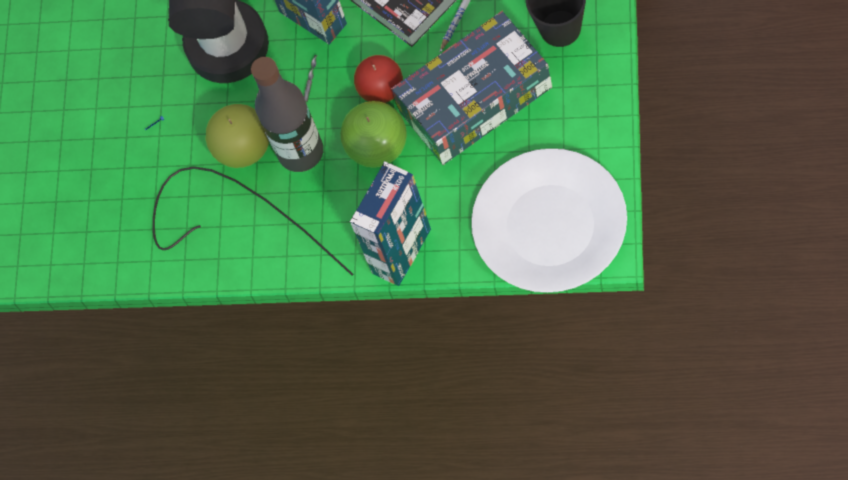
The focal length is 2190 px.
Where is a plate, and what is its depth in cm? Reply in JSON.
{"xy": [549, 220], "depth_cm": 267.0}
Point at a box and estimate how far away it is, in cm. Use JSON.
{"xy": [391, 223], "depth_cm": 254.0}
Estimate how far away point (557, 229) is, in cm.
266.4
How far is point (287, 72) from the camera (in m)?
2.799
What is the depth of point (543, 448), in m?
3.516
